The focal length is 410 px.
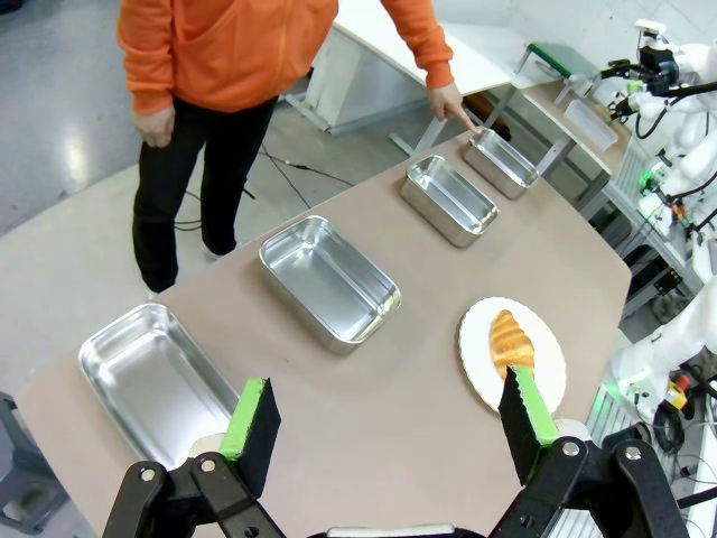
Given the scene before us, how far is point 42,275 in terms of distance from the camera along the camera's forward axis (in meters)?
1.24

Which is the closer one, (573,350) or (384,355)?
(384,355)

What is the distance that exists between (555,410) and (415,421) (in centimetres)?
26.5

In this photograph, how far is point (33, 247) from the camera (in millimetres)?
1275

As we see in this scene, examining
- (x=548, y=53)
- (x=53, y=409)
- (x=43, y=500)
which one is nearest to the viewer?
(x=53, y=409)

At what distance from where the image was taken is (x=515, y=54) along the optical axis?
1814 mm

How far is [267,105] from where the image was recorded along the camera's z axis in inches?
37.53

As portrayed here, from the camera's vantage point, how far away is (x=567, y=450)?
8.6 cm

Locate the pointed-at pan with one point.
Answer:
(501, 160)

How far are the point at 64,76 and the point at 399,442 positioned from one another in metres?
1.92

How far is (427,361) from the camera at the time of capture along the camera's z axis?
1.905ft

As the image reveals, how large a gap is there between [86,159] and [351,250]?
1.67m

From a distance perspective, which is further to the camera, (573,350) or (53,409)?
(573,350)

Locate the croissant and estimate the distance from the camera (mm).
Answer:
(514, 342), 599 mm

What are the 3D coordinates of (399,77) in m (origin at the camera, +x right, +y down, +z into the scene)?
(0.247, -1.189, 2.250)

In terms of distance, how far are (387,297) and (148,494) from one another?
0.51 metres

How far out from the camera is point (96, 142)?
1593mm

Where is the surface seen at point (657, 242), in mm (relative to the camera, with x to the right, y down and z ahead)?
(1238, -134, 1362)

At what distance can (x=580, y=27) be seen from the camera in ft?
7.31
